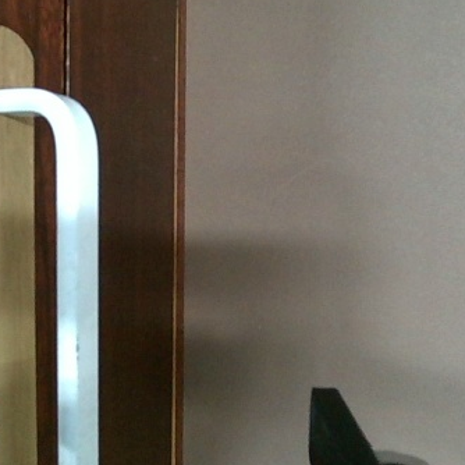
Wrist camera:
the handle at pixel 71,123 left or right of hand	Left.
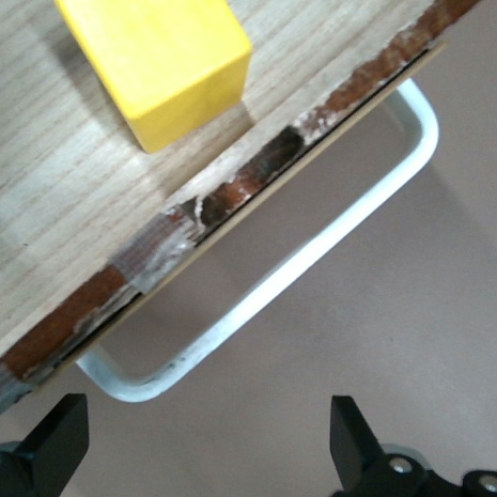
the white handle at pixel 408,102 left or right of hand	Right.
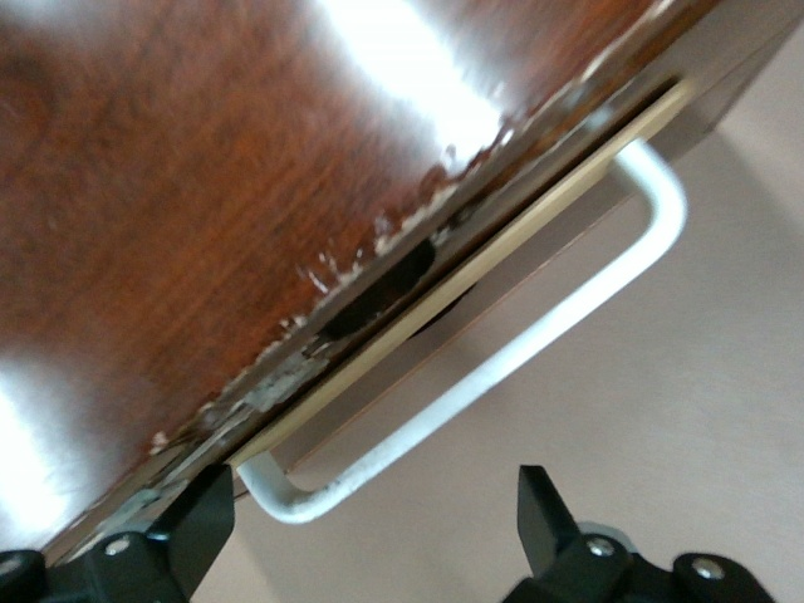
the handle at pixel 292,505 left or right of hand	Left.
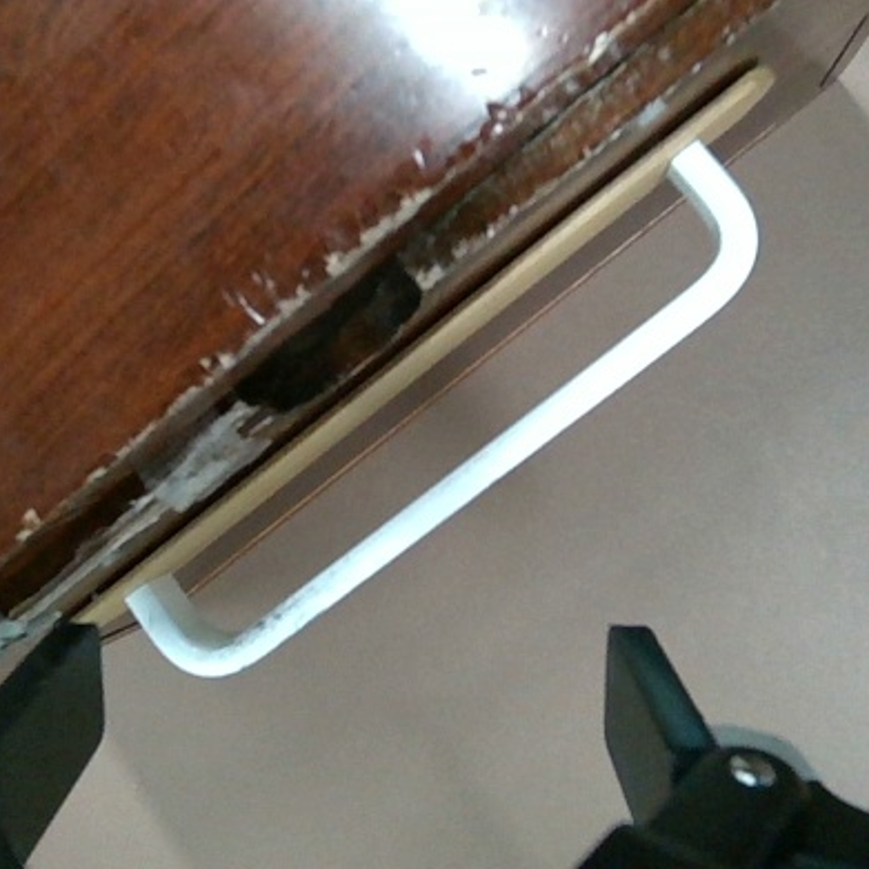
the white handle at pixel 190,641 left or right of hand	Left.
